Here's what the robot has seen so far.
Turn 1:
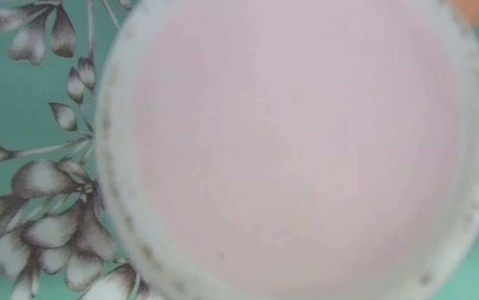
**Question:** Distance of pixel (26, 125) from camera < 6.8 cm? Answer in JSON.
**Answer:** {"result": false}

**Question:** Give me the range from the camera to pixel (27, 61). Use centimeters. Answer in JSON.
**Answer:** {"result_cm": 16.6}

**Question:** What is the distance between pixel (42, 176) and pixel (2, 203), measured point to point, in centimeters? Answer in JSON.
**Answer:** {"result_cm": 1.8}

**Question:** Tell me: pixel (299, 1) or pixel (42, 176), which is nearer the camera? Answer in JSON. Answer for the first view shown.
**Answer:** {"result": "pixel (299, 1)"}

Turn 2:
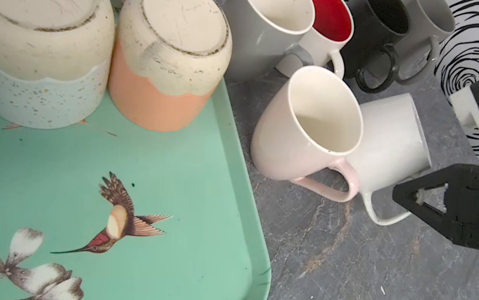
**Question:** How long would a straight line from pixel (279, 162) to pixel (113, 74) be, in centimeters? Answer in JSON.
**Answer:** {"result_cm": 15.4}

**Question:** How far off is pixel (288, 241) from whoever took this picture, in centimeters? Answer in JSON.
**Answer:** {"result_cm": 34.2}

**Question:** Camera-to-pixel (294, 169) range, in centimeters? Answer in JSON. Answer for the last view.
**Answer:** {"result_cm": 30.8}

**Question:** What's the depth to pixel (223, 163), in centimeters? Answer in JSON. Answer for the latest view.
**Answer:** {"result_cm": 34.0}

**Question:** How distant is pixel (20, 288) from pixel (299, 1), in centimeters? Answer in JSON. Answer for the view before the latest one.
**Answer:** {"result_cm": 16.0}

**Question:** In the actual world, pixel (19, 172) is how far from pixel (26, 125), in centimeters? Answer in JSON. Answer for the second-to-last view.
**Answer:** {"result_cm": 1.9}

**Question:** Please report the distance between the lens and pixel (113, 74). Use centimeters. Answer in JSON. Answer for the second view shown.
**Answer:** {"result_cm": 28.3}

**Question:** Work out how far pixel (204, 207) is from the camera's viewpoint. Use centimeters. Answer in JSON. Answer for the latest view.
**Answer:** {"result_cm": 31.6}

